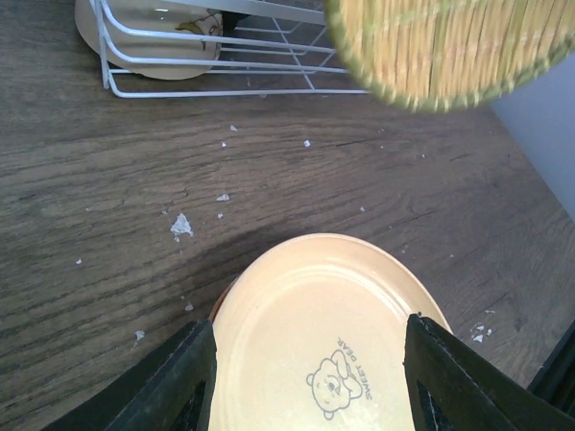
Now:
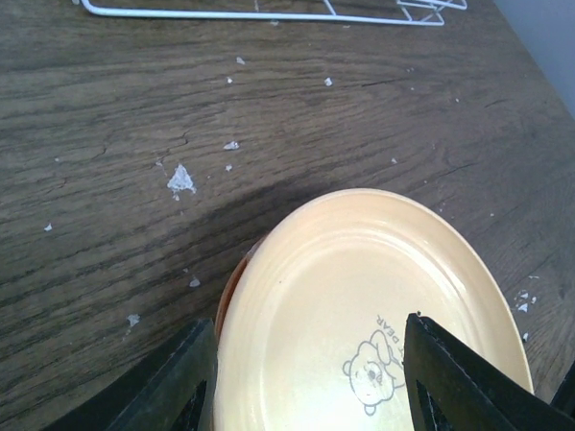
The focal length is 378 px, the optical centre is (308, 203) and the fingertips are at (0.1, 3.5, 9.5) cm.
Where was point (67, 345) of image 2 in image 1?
[89, 352]
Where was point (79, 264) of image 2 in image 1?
[100, 290]
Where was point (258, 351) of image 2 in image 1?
[236, 363]
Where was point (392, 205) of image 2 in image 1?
[352, 247]
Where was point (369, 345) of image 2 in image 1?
[329, 361]
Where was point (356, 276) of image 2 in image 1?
[321, 305]
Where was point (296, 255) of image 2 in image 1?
[270, 286]
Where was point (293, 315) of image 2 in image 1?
[266, 334]
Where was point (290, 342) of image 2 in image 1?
[263, 356]
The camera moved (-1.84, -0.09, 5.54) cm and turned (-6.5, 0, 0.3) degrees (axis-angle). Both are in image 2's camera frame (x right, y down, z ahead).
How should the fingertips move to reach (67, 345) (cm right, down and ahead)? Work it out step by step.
Same point in image 1: (89, 352)
Lens distortion: small
Without the rotation = (89, 352) rotated by (6.5, 0, -0.3) degrees = (98, 305)
Shift in y = 305 - 345 = -40 px
Pixels from centre = 305 - 203 = 102 px
Depth = (focal length × move down - pixels from centre × move ahead) / shift = (378 × (-0.09) - 102 × 5.54) / (-40) = (-34.02 - 565.08) / (-40) = -599.1 / (-40) = 15.0 cm
Right of the camera ≈ -9.7 cm
Down from the camera ≈ 5.7 cm
From the fingertips = (right, down, depth) - fingertips = (-9.7, 5.7, 15.0) - (0.1, 3.5, 9.5) = (-9.8, 2.2, 5.5) cm
If I closed now, would that point be between the fingertips? no
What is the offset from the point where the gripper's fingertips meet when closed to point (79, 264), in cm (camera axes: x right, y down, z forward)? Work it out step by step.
Same point in image 1: (100, 290)
Lens distortion: small
Without the rotation = (100, 290) rotated by (6.5, 0, -0.3) degrees = (104, 247)
Shift in x = 104 - 79 = 25 px
Pixels from centre = 104 - 308 = -204 px
Depth = (focal length × move right - pixels from centre × move ahead) / shift = (378 × (-1.84) - (-204) × 5.54) / 25 = (-695.52 - (-1130.16)) / 25 = 434.64 / 25 = 17.4 cm
Right of the camera ≈ -10.7 cm
Down from the camera ≈ 2.8 cm
From the fingertips = (right, down, depth) - fingertips = (-10.7, 2.8, 17.4) - (0.1, 3.5, 9.5) = (-10.8, -0.7, 7.9) cm
If I closed now, would that point be between the fingertips? no
